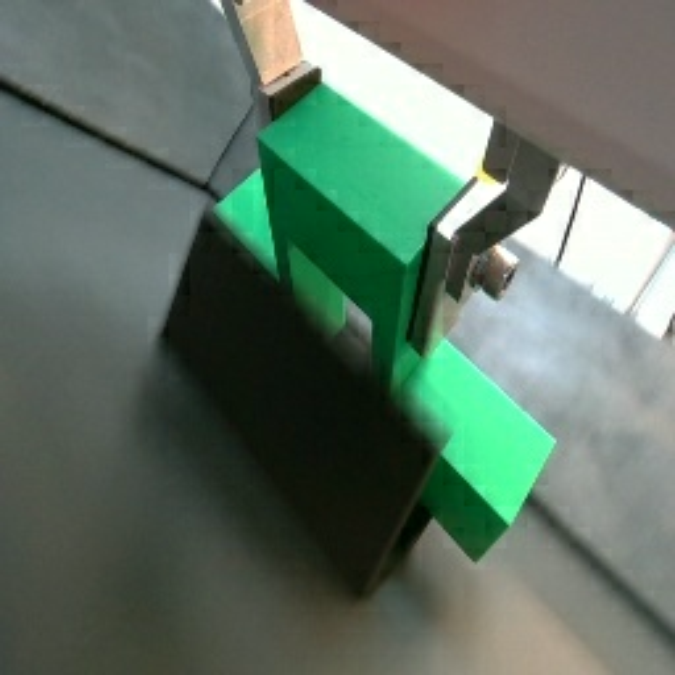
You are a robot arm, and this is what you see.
camera-to-spot at pixel (193, 504) distance: 4.7 inches.
Distance (the spot at pixel (439, 584), the spot at pixel (93, 626)): 4.9 inches.
the spot at pixel (270, 333) z-depth: 6.0 inches.
the spot at pixel (251, 336) / the spot at pixel (148, 35) distance: 16.2 inches.
the spot at pixel (299, 304) depth: 5.7 inches.
the spot at pixel (270, 333) distance from the spot at pixel (299, 304): 0.6 inches.
distance from camera to the spot at pixel (251, 336): 6.1 inches.
